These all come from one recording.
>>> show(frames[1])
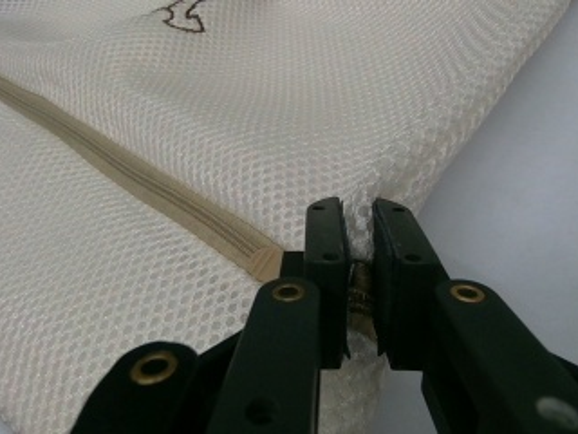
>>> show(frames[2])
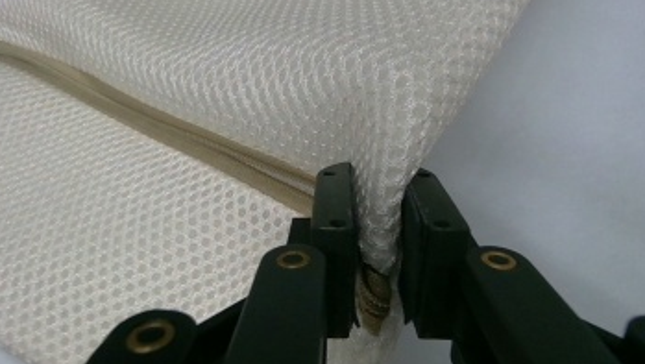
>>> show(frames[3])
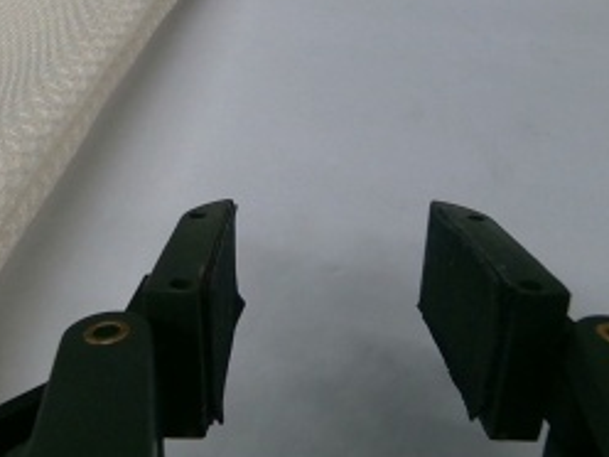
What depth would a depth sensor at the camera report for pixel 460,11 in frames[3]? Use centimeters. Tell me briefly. Estimated at 19.8 cm.
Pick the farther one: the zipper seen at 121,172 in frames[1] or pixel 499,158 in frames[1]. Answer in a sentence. The zipper seen at 121,172 in frames[1] is more distant.
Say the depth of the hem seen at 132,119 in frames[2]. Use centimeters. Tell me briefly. Approximately 17.3 cm.
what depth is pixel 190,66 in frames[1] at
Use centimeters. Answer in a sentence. I'd say 19.9 cm.
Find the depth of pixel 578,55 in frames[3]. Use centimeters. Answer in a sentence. Pixel 578,55 in frames[3] sits about 18.1 cm away.
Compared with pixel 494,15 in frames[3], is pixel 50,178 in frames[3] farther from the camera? no
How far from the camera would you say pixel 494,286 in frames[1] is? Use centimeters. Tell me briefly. Estimated at 12.4 cm.
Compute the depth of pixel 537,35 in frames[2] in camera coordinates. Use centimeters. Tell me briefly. Somewhere near 15.1 cm.
